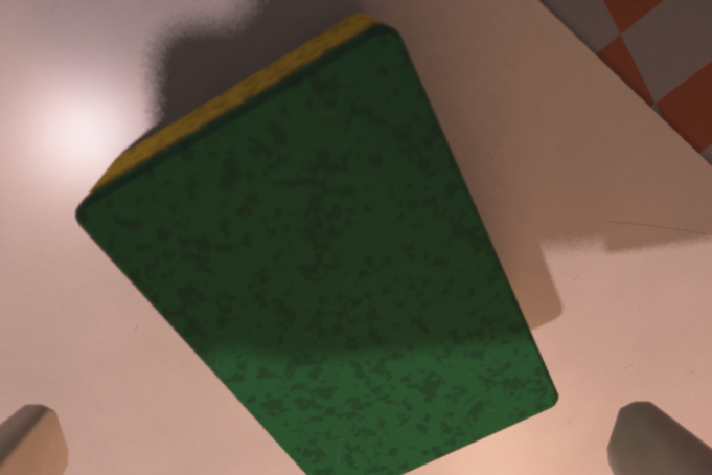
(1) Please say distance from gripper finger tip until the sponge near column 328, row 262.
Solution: From the fingertips, the distance to the sponge near column 328, row 262 comes to 32 mm.
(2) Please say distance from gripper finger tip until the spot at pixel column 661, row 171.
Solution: From the fingertips, the distance to the spot at pixel column 661, row 171 comes to 108 mm.
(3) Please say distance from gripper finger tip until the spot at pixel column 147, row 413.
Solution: From the fingertips, the distance to the spot at pixel column 147, row 413 comes to 83 mm.
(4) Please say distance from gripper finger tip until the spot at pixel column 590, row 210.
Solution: From the fingertips, the distance to the spot at pixel column 590, row 210 comes to 91 mm.
